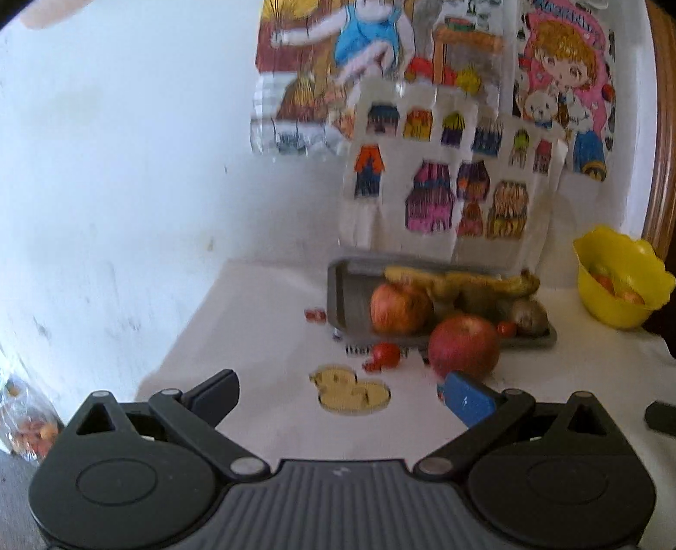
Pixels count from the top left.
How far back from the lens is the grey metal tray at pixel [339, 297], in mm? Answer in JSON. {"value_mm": 404}
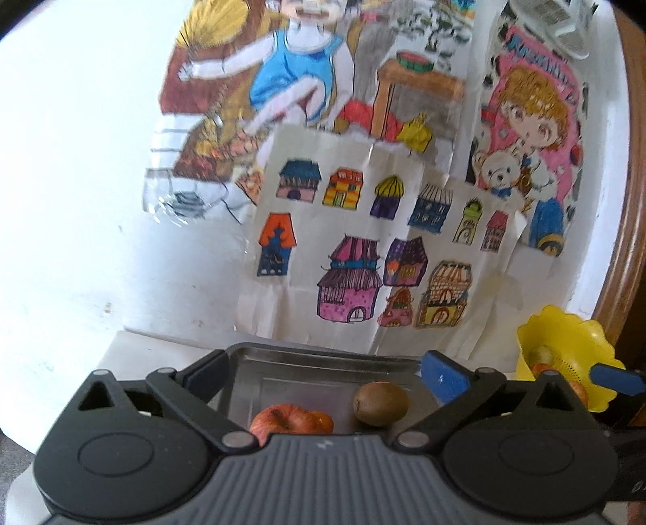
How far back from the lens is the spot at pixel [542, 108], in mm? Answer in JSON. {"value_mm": 321}
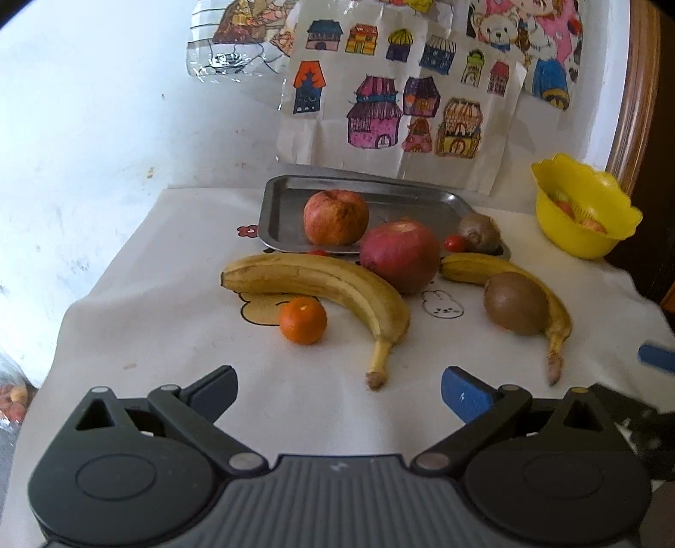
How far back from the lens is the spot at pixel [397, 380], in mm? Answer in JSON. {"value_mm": 203}
